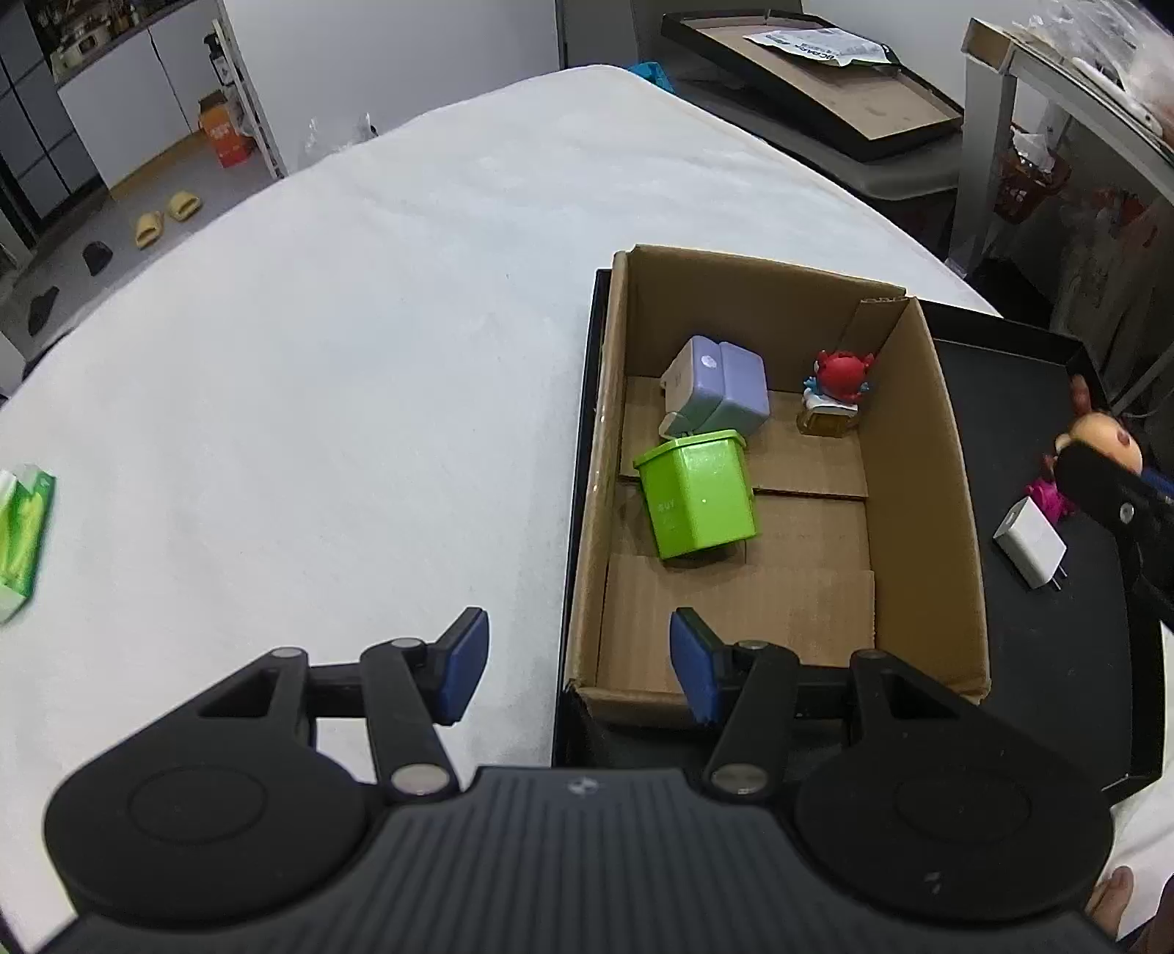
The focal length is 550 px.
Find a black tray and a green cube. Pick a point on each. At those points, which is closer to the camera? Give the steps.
Black tray: at (1000, 372), depth: about 30.4 cm
Green cube: at (698, 494), depth: about 22.0 cm
Compare the depths: 22.0 < 30.4
Closer: green cube
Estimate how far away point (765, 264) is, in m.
0.221
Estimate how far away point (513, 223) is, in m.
0.391
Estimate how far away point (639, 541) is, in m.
0.256
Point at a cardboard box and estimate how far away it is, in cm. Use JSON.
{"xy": [862, 555], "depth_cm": 24.9}
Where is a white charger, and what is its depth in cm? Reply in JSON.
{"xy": [1025, 534], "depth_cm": 23.7}
